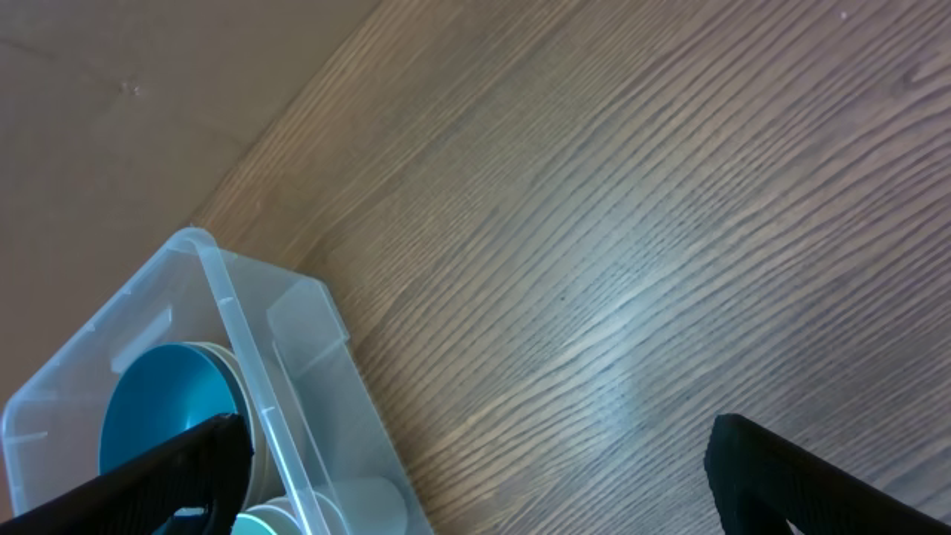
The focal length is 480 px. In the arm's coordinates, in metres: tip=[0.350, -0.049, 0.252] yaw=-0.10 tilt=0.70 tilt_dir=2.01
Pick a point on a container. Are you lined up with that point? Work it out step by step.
Container: pixel (256, 324)
Spot straight below the gripper: (624, 369)
Error right in the picture ≈ -0.226 m
Error up in the picture ≈ 0.030 m
Picture right, in the arm's axes = (cos(yaw), sin(yaw)) = (cos(-0.10), sin(-0.10)) = (0.995, -0.100)
Picture up, in the arm's axes = (-sin(yaw), cos(yaw)) = (0.100, 0.995)
Move = error right × picture right + error up × picture up = -0.226 × (0.995, -0.100) + 0.030 × (0.100, 0.995) = (-0.222, 0.052) m
Target = tip + move = (0.350, -0.049) + (-0.222, 0.052) = (0.128, 0.003) m
Length of the move = √((-0.222)² + 0.052²) = 0.228 m
Lined up (within 0.02 m)? 0.228 ≥ 0.02, so no
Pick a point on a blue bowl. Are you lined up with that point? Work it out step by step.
Blue bowl: pixel (176, 387)
Spot straight below the gripper: (624, 369)
Error right in the picture ≈ -0.383 m
Error up in the picture ≈ -0.023 m
Picture right, in the arm's axes = (cos(yaw), sin(yaw)) = (cos(-0.10), sin(-0.10)) = (0.995, -0.100)
Picture up, in the arm's axes = (-sin(yaw), cos(yaw)) = (0.100, 0.995)
Move = error right × picture right + error up × picture up = -0.383 × (0.995, -0.100) + (-0.023) × (0.100, 0.995) = (-0.383, 0.015) m
Target = tip + move = (0.350, -0.049) + (-0.383, 0.015) = (-0.033, -0.034) m
Length of the move = √((-0.383)² + 0.015²) = 0.383 m
Lined up (within 0.02 m)? 0.383 ≥ 0.02, so no
